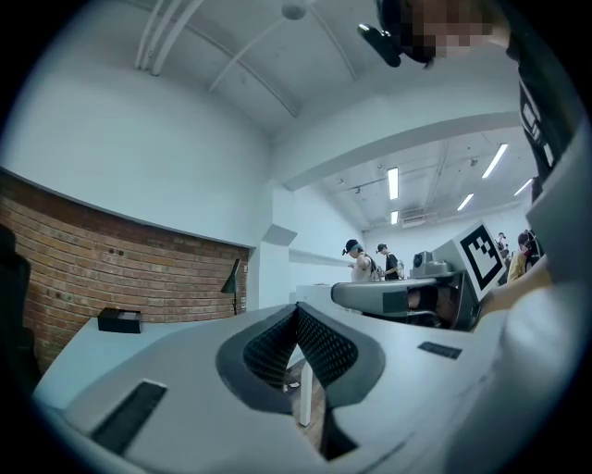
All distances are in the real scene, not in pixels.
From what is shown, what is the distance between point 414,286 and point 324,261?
8.883 feet

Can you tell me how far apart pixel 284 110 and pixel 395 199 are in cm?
403.2

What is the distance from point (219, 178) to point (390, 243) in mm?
6190

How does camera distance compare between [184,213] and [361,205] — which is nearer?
[184,213]

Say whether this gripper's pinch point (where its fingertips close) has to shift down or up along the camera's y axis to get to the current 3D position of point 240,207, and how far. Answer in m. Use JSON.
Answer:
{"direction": "up", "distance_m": 0.300}

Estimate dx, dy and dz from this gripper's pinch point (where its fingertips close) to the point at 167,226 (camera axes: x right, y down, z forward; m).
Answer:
(-0.819, -0.108, 0.586)

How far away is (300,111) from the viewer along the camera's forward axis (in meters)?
1.52

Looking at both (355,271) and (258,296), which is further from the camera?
(355,271)

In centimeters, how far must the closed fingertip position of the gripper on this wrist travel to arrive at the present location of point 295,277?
188.5

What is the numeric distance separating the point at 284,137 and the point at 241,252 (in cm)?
150.1

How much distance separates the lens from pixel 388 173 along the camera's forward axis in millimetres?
2123

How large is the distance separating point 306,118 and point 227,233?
1.61m

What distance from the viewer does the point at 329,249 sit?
8.742ft

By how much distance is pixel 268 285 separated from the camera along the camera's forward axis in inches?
48.28

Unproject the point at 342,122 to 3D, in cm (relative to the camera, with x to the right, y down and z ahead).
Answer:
(44.9, -108.9, 109.7)

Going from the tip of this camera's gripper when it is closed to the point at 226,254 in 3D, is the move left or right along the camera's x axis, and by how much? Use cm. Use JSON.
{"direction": "left", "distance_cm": 62.1}

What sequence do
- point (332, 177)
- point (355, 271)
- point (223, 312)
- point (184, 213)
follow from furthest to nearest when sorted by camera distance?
point (332, 177)
point (355, 271)
point (223, 312)
point (184, 213)

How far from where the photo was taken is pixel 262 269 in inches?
47.43

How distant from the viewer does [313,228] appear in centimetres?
228.6

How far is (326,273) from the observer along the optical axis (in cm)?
269.7

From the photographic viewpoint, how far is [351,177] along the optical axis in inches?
106.72

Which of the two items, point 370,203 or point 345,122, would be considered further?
point 370,203

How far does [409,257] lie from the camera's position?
15.008ft

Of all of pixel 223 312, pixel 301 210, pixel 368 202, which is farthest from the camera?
pixel 368 202

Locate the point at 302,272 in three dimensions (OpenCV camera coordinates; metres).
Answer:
(0.102, 0.575, 2.081)

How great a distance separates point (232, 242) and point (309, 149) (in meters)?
1.15

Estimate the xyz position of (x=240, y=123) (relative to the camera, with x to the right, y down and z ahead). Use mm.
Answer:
(-649, -1311, 1317)
